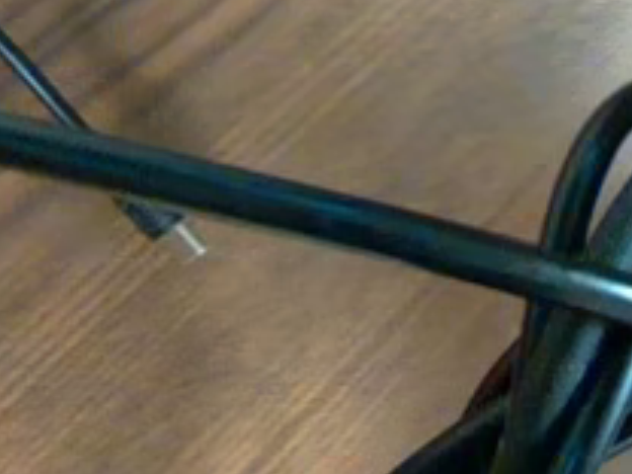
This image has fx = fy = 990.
Prompt: Guess how far the point at x=536, y=451 is from the lens. A rough figure will do. Reply in plain English.
Response: It's about 8 cm away.

Prompt: Next, the distance between the point at x=426, y=195 and the point at x=402, y=19. A rough figure will do. Reply in plain English.
Response: Around 4 cm.

Prompt: How far from the camera would you say the point at x=402, y=19 is? A rough figure will do. Reply in plain English.
Response: Its depth is about 23 cm.

Prompt: Please tell me the depth of the point at x=426, y=195 as seen from the camera. A rough figure will do. Reply in plain English.
Response: I'd estimate 22 cm.

Prompt: i need the depth for the point at x=530, y=28
A rough figure will do. Reply in plain English.
Response: Close to 23 cm.

Prompt: I want to know how far the point at x=454, y=195 is from the camera. A rough figure will do. Reply in plain English.
Response: That's 23 cm.

